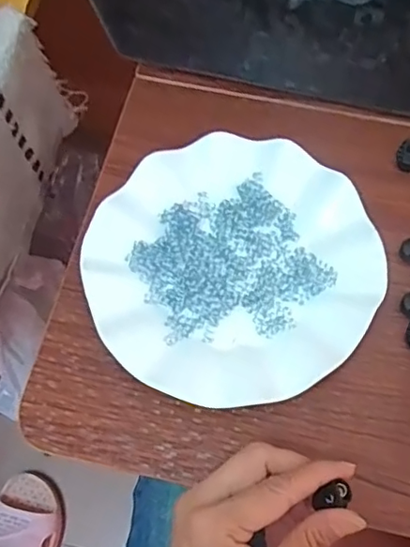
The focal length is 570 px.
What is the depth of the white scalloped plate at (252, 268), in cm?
37.1
